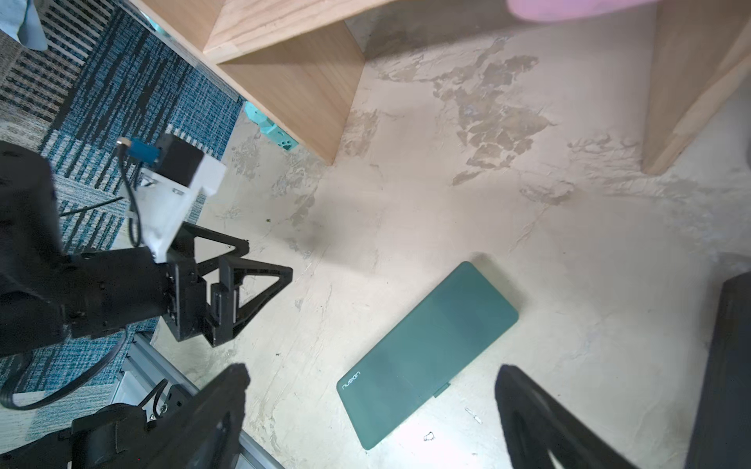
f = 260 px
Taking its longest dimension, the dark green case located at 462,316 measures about 19.7 centimeters.
